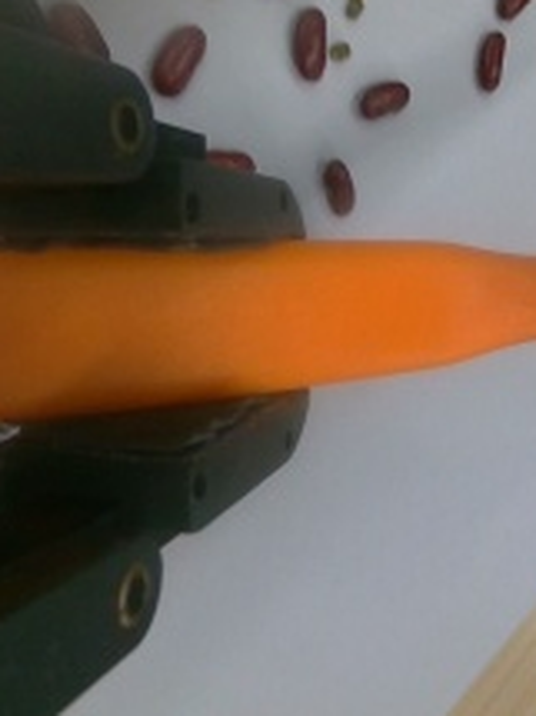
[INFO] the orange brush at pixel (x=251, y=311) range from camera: 89 mm
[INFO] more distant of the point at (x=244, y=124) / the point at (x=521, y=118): the point at (x=521, y=118)
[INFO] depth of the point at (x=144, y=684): 196 mm
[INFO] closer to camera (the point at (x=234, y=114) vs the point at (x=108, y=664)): the point at (x=108, y=664)
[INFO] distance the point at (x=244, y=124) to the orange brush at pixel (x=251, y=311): 90 mm
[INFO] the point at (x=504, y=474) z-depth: 253 mm
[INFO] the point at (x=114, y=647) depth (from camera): 71 mm
